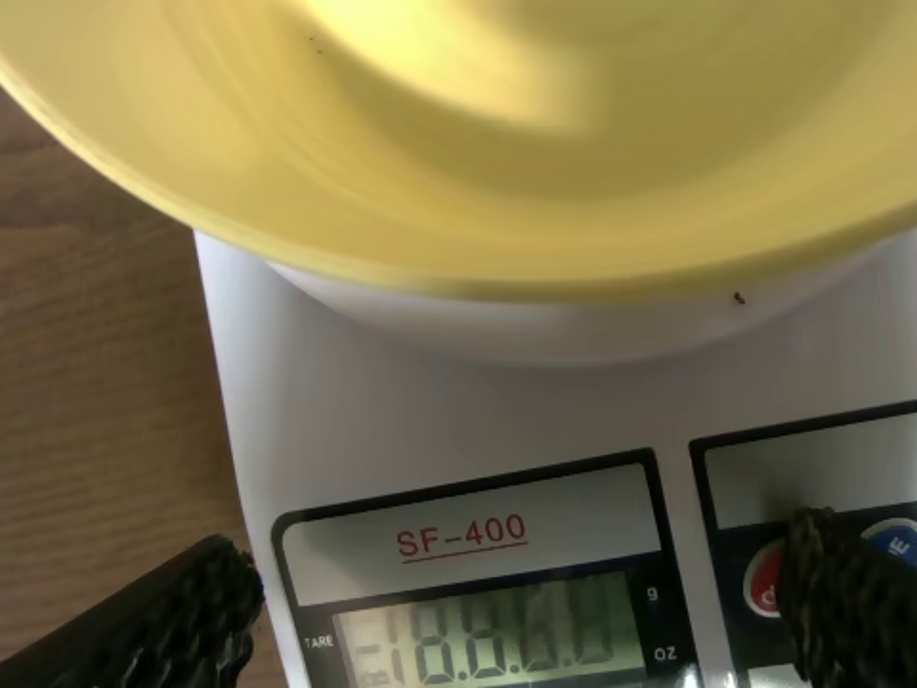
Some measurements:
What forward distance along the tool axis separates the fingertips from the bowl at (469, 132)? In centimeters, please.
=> 2.0cm
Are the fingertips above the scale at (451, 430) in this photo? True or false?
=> false
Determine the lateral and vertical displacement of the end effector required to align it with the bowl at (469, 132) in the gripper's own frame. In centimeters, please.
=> 0.6cm to the left, then 6.1cm up
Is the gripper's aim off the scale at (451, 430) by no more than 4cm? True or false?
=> true
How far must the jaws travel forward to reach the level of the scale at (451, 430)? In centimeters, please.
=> 1.5cm
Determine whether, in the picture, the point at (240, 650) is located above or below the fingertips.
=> below
